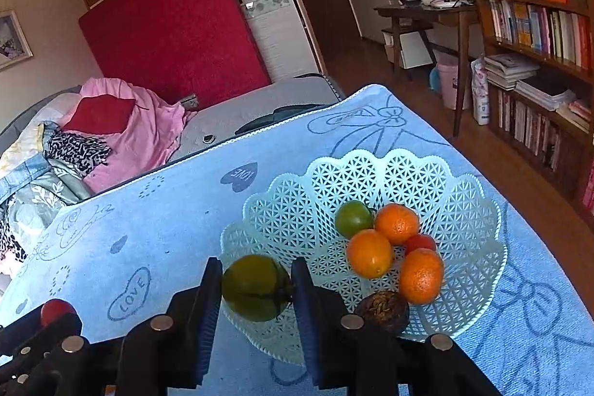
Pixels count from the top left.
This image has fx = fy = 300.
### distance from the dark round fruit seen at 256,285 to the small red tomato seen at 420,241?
6.2 inches

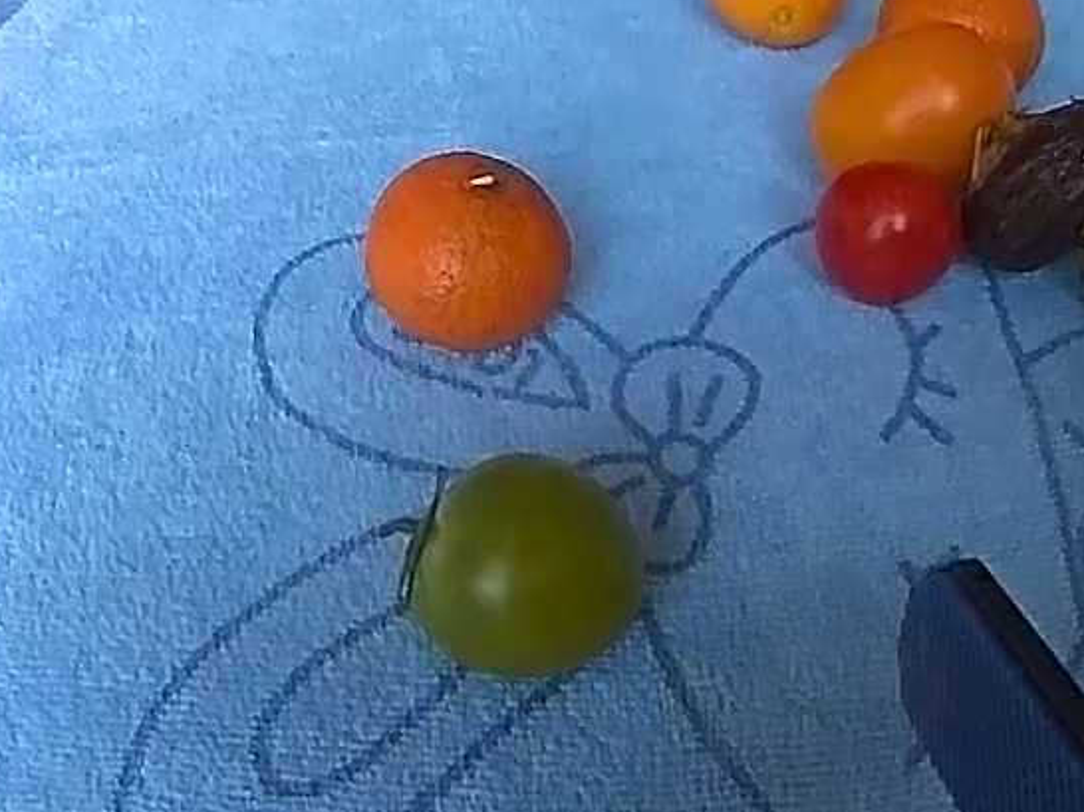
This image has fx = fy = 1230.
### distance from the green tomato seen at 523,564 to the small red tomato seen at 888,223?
3.9 inches

